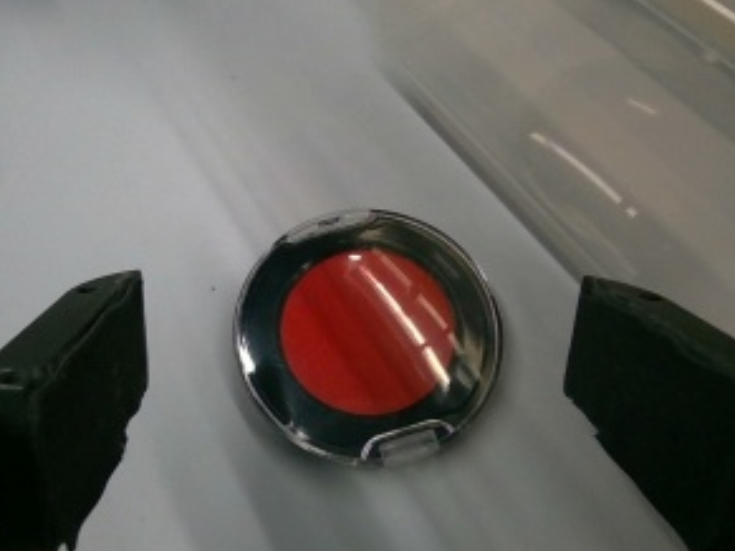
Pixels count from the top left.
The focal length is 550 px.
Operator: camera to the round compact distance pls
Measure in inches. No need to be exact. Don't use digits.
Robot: Five inches
